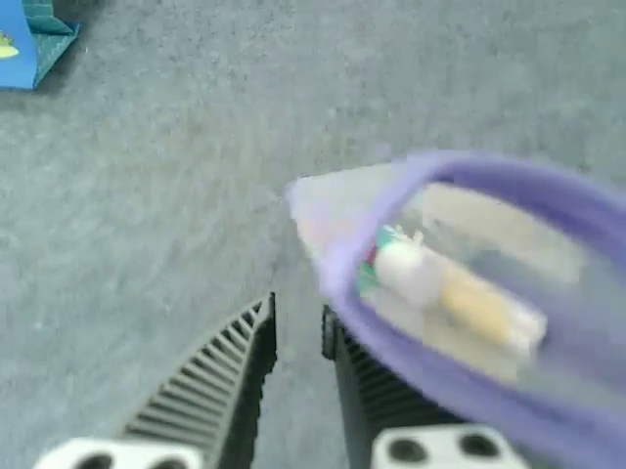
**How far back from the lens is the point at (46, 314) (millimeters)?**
Approx. 297 mm

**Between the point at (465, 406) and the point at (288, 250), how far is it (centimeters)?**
Approx. 21.9 cm

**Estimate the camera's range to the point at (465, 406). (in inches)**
Approx. 3.3 in

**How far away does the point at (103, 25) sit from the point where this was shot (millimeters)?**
Approx. 395 mm

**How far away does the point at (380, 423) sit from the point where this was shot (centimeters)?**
Approx. 8.1 cm

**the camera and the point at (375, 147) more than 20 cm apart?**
Yes

